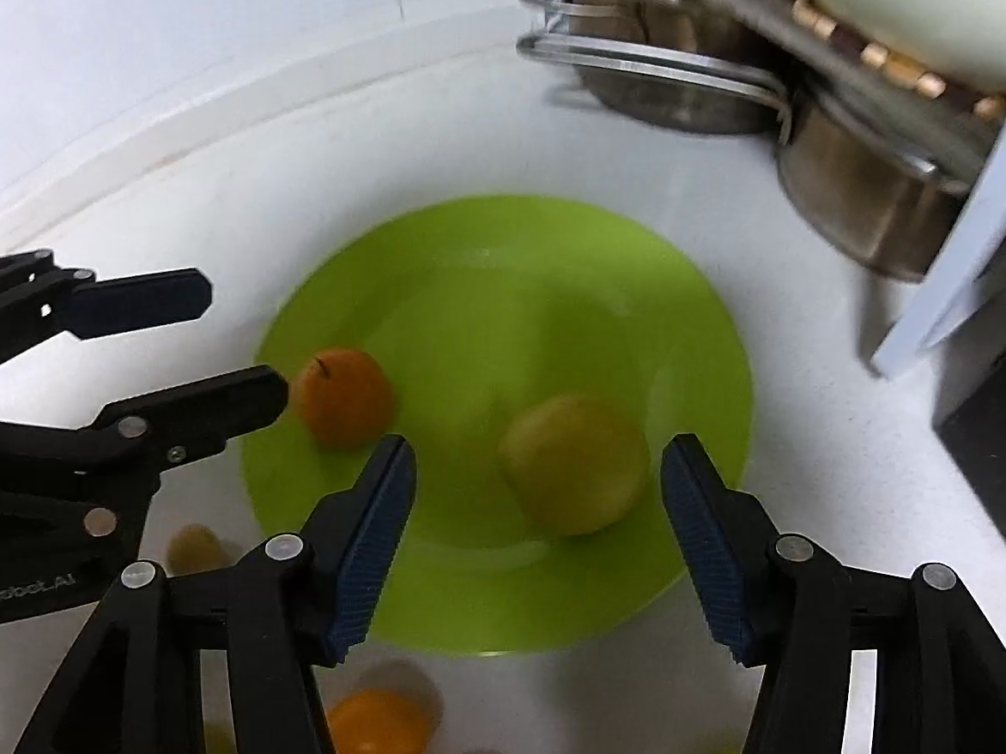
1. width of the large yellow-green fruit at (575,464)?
About 0.047 m.
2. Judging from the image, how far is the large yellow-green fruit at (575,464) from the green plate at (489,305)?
About 0.113 m.
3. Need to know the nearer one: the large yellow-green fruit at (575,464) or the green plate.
The large yellow-green fruit.
